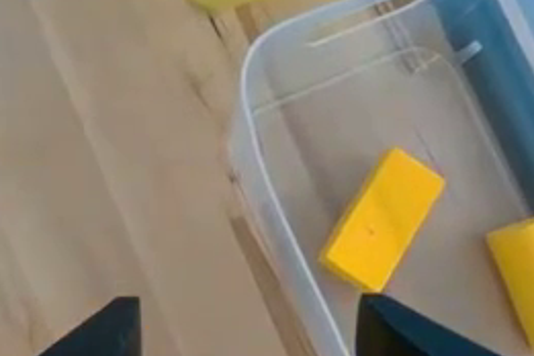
[request] If the photo were rotated 90 degrees counterclockwise, would the yellow cube near (375, 230) appear below or above the yellow bar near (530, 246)?
[reply] below
[request] To push the yellow bar closer to the yellow cube near (375, 230), which way in the camera image should the gripper shove it, left or right?
[reply] left
